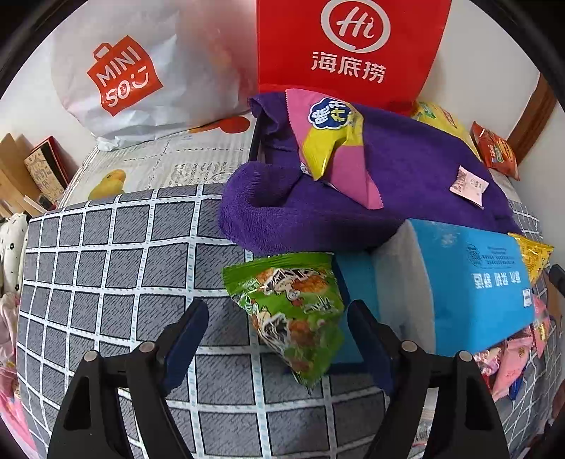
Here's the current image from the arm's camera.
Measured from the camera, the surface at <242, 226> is 5.3 in away.
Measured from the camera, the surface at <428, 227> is 4.1 in away.
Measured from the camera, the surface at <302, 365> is 3.6 in away.
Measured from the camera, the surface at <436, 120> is 9.5 in away.
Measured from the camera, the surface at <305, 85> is 8.7 in away.
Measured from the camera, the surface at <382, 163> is 8.4 in away.
